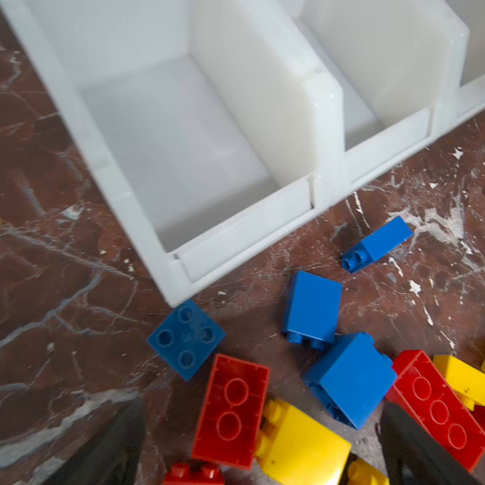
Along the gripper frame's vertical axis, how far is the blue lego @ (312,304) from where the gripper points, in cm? Down 2.4 centimetres.
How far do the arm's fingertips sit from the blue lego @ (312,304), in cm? 10.3 centimetres.
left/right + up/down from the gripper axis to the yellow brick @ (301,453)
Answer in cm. Right 2.1 centimetres and down 6.4 centimetres.
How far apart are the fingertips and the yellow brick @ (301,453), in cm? 7.3 centimetres.
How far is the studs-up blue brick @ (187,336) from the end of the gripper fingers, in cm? 8.2 centimetres.
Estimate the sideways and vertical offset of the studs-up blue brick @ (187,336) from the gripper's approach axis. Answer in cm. Left 4.1 centimetres and down 2.4 centimetres.
